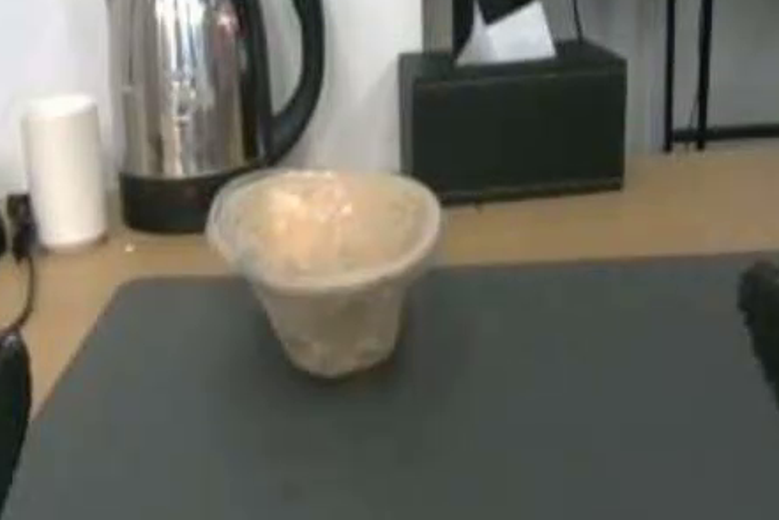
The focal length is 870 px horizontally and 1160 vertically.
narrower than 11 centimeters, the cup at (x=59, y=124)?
Yep
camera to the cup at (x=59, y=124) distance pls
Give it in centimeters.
About 73.6 centimeters
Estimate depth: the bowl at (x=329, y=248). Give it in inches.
About 24.1 inches
